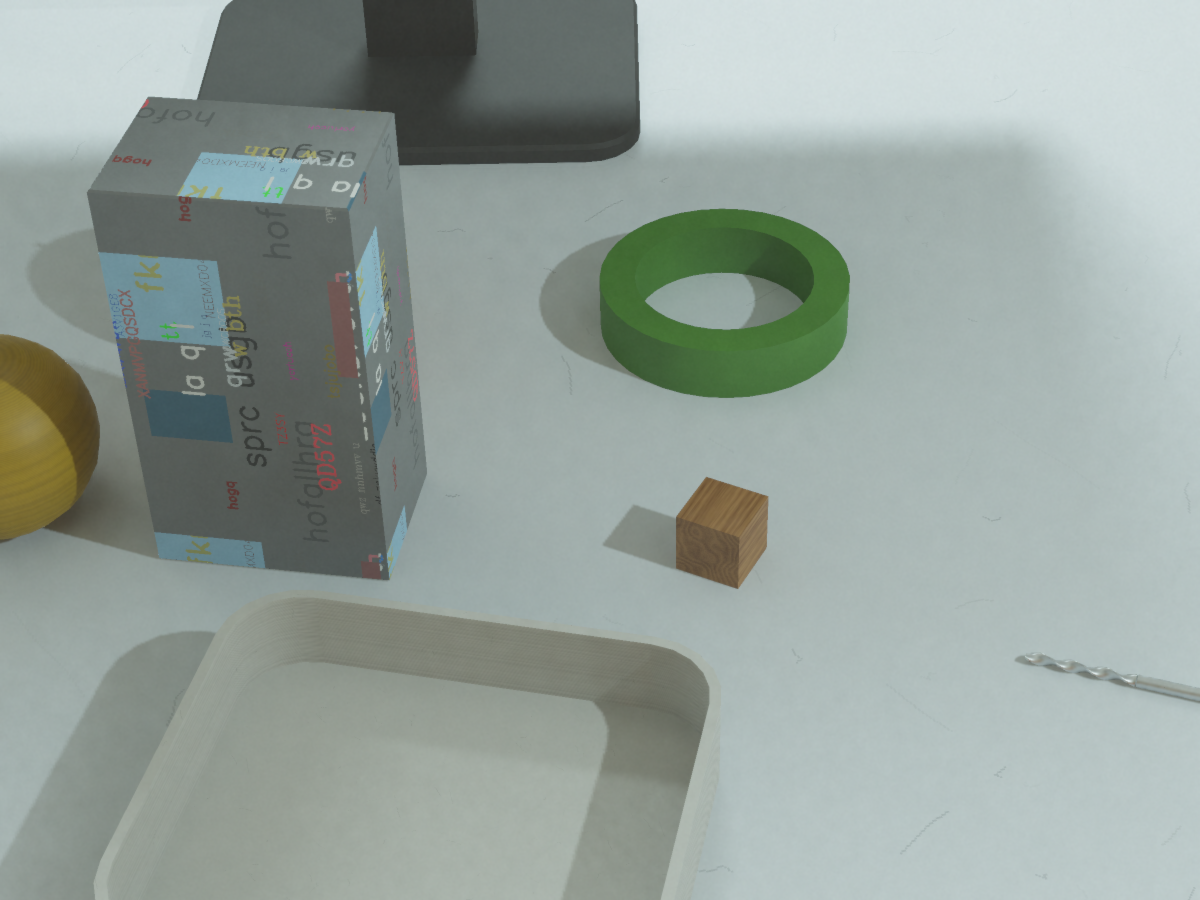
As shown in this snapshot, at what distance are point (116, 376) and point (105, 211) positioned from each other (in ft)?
0.66

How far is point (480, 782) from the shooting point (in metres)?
0.73

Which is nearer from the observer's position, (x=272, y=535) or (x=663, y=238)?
(x=272, y=535)

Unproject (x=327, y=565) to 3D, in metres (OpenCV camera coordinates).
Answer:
(-0.102, 0.043, 0.816)

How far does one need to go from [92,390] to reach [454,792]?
0.28 metres

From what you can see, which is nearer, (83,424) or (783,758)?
(783,758)

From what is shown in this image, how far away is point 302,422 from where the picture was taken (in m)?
0.77

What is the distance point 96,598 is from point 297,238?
0.582 ft

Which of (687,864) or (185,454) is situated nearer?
(687,864)

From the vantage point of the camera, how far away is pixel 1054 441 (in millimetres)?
873

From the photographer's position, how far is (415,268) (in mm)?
977

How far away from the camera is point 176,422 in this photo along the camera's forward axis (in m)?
0.78

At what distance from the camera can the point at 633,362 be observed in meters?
0.91

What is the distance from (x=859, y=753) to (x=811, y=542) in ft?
0.36

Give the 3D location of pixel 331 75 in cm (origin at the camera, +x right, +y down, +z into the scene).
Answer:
(-13.5, -18.8, 109.4)

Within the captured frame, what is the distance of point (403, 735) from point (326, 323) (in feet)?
0.47

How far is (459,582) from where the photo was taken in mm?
815

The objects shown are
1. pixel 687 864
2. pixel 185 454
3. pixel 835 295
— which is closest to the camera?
pixel 687 864

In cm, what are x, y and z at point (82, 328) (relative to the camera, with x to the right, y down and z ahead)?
(-22.5, -5.3, 94.7)

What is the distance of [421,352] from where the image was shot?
36.54 inches

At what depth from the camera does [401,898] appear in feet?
2.28

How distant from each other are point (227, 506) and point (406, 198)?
10.32 inches

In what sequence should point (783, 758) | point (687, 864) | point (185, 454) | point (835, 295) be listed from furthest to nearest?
point (835, 295)
point (185, 454)
point (783, 758)
point (687, 864)
